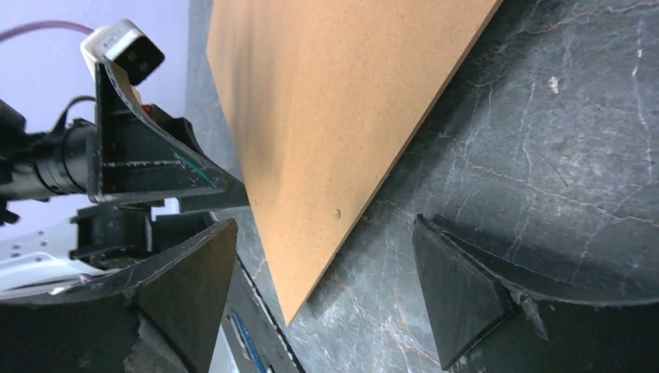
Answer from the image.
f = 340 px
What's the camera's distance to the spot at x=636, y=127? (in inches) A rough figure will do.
Approx. 4 in.

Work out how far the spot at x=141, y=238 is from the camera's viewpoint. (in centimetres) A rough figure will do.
Approx. 42 cm.

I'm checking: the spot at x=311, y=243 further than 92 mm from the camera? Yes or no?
Yes.

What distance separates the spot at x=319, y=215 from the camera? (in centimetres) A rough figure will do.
Approx. 21 cm.

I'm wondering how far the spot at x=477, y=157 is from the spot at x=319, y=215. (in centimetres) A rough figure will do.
Approx. 11 cm.

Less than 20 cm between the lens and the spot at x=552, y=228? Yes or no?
Yes.

